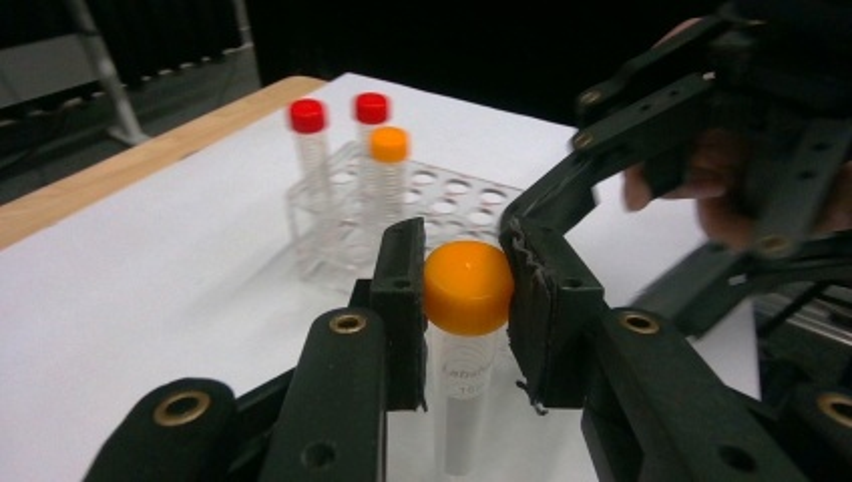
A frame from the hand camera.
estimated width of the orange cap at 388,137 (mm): 18
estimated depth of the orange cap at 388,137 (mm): 224
